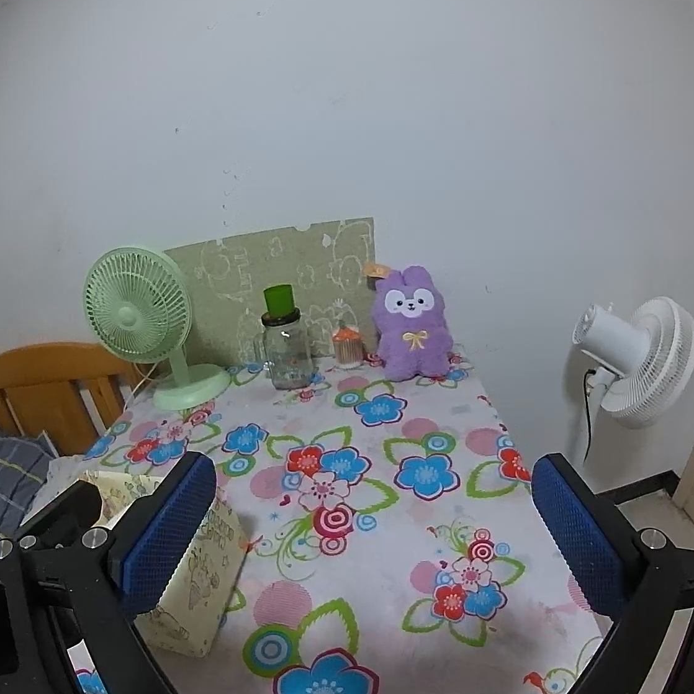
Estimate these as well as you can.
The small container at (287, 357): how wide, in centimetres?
Approx. 8.3 centimetres
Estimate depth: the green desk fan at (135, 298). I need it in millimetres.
Approx. 542 millimetres
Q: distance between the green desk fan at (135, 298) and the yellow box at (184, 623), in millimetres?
Approx. 505 millimetres
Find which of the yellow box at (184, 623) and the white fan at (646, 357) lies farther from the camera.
The white fan
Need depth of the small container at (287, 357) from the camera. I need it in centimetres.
Approx. 68.6 centimetres
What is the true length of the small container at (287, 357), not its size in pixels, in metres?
Approx. 0.192 metres
